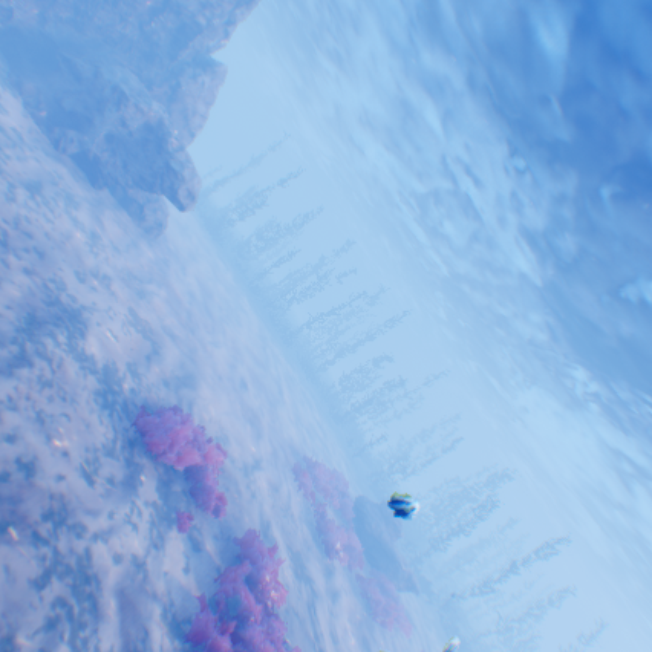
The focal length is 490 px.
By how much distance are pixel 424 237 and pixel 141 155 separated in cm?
2449

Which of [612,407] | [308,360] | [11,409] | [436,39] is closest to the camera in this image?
[11,409]

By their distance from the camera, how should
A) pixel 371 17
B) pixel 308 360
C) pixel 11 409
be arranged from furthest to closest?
pixel 308 360 > pixel 371 17 > pixel 11 409

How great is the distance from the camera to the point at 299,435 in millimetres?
21858

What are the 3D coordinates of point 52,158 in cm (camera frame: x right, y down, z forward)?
(-788, -483, 1386)

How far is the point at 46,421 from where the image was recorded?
7257 millimetres

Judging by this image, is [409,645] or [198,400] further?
[409,645]

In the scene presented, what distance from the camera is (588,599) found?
79.8 meters

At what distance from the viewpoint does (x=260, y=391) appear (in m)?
20.2

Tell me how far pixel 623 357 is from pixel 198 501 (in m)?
16.9

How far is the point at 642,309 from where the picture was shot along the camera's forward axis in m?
16.0

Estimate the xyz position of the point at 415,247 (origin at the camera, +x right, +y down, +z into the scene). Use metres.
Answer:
(7.44, -6.63, 41.12)

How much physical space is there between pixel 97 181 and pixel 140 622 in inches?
528

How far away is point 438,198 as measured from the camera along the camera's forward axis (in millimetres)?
27927

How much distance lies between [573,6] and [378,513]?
18876mm

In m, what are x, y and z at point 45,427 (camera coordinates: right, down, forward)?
(-4.14, 1.49, 7.15)

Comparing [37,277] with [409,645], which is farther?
[409,645]

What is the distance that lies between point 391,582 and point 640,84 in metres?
17.7

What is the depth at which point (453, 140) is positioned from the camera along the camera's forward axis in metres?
21.3

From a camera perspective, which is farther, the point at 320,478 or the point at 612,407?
the point at 612,407

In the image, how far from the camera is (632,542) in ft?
112

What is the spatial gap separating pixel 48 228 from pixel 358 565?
14.9m

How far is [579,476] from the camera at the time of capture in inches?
1453
